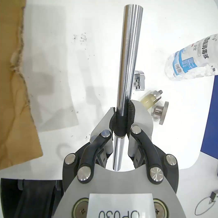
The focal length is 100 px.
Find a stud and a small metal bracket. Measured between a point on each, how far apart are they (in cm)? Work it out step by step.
Stud: at (158, 112), depth: about 22.9 cm
Small metal bracket: at (138, 81), depth: about 21.9 cm
Offset in the image plane: about 8.5 cm
Depth offset = 22.9 - 21.9 = 1.0 cm
Straight-line distance = sqrt(offset in the image plane^2 + depth offset^2) = sqrt(8.5^2 + 1.0^2) = 8.6 cm
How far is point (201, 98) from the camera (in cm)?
30.8
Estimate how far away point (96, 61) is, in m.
0.20
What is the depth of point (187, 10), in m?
0.26
